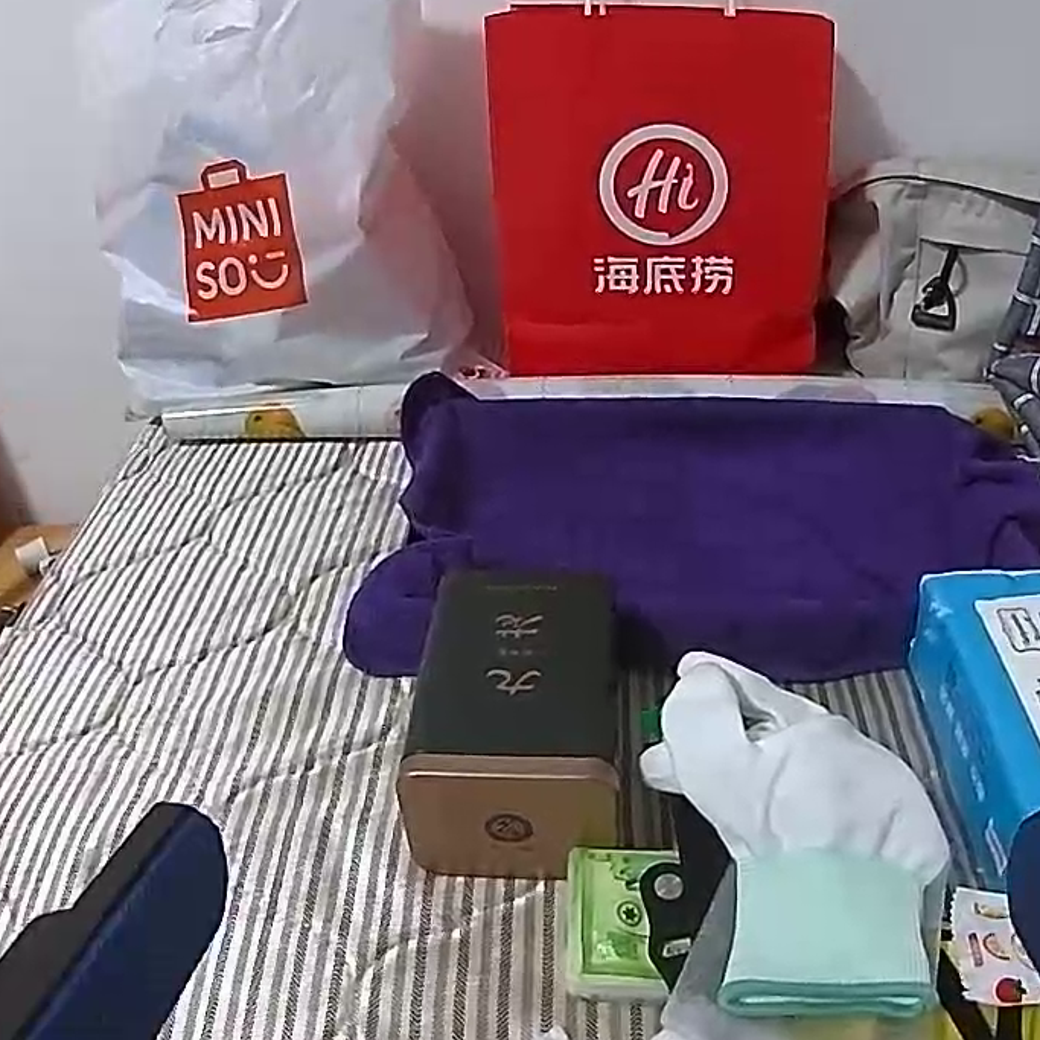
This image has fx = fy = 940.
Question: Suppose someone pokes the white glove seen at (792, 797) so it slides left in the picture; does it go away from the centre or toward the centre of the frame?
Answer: toward the centre

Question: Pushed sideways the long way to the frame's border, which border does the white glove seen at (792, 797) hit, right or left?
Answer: left

